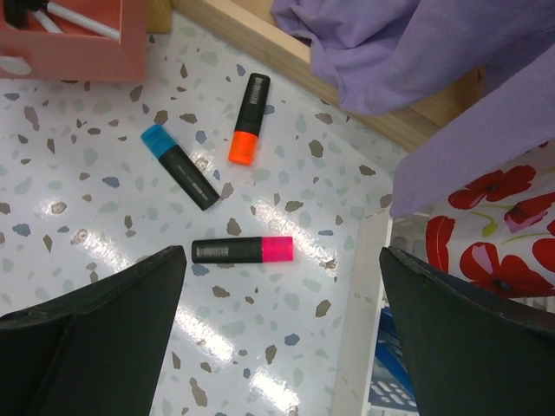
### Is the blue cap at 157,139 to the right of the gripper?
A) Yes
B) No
B) No

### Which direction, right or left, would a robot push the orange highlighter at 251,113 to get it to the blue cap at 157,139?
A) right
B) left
B) left

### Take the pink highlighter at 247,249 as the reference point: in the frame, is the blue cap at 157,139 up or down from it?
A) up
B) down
A) up

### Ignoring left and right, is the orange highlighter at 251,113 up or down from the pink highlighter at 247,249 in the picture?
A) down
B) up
B) up

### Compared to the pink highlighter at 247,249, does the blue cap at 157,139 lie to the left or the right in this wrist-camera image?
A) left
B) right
A) left

